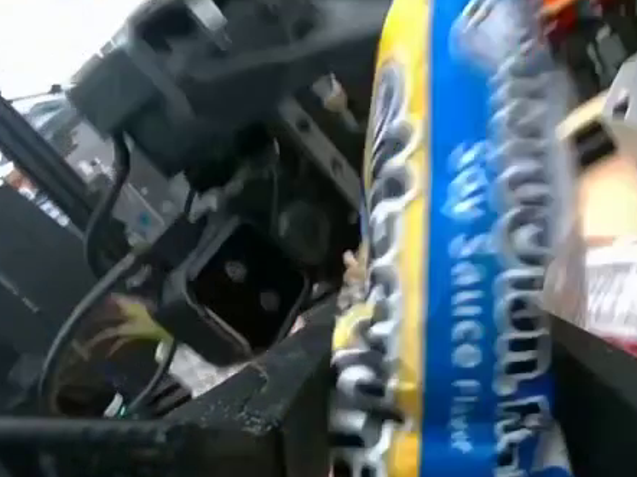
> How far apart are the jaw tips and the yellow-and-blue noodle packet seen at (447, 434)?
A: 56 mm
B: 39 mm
B: 39 mm
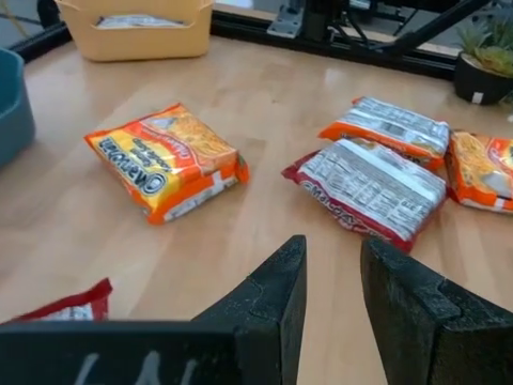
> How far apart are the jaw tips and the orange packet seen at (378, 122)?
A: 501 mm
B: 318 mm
B: 318 mm
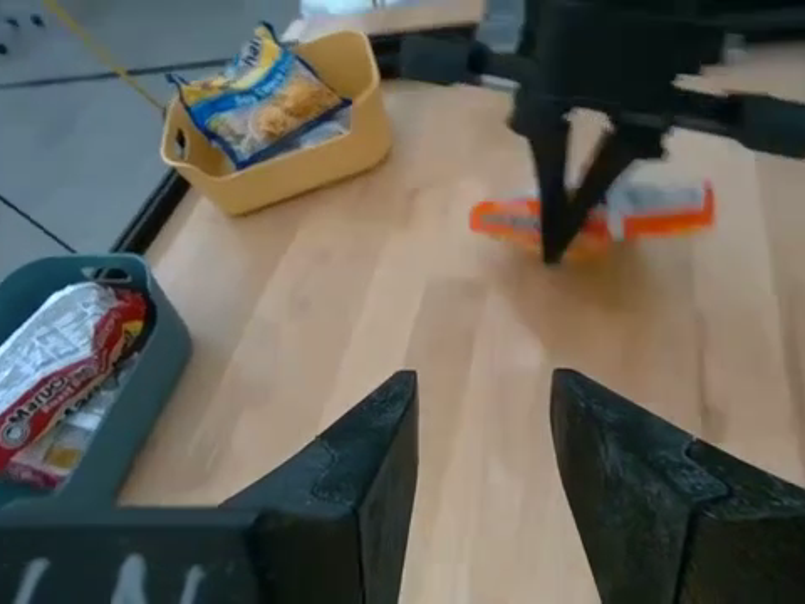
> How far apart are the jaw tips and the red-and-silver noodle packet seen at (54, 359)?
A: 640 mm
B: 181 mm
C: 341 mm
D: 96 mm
C: 341 mm
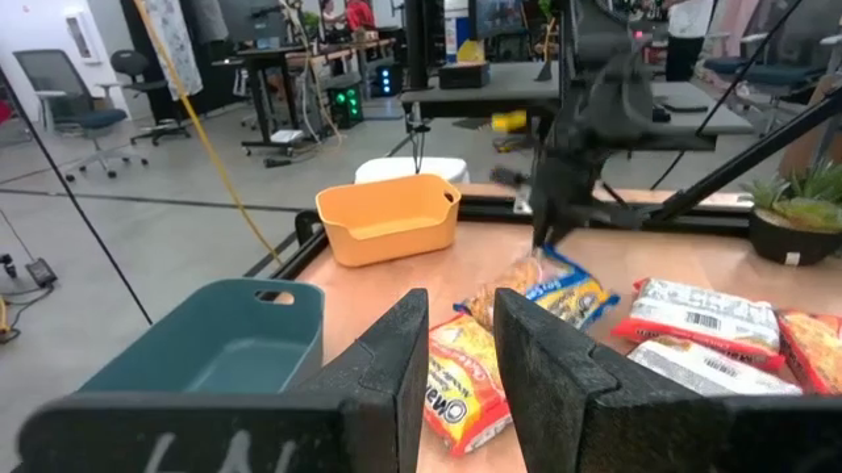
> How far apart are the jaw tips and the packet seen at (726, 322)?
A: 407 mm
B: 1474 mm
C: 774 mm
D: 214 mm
A: 407 mm
